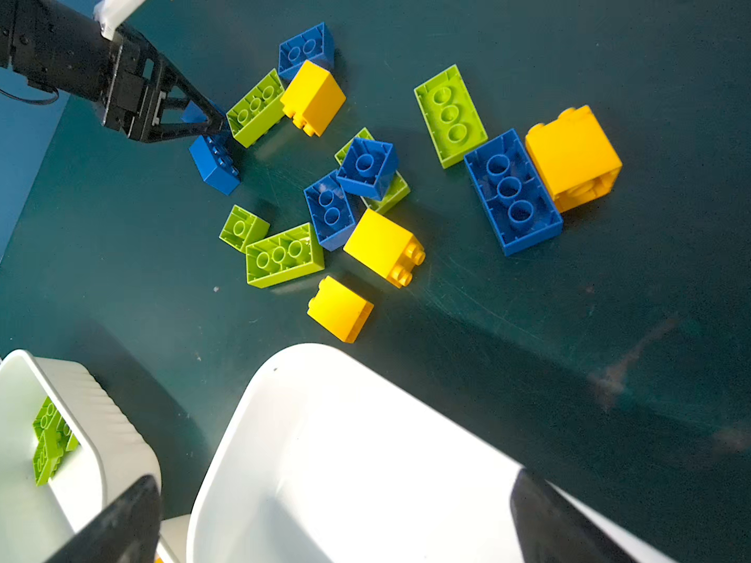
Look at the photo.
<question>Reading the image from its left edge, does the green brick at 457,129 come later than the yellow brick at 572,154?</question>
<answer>no</answer>
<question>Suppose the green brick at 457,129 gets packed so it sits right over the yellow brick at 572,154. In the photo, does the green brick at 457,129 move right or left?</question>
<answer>right</answer>
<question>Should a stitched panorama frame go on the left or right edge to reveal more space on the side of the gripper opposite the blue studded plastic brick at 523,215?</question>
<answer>left</answer>
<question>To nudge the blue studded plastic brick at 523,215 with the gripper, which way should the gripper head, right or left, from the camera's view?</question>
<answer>right</answer>
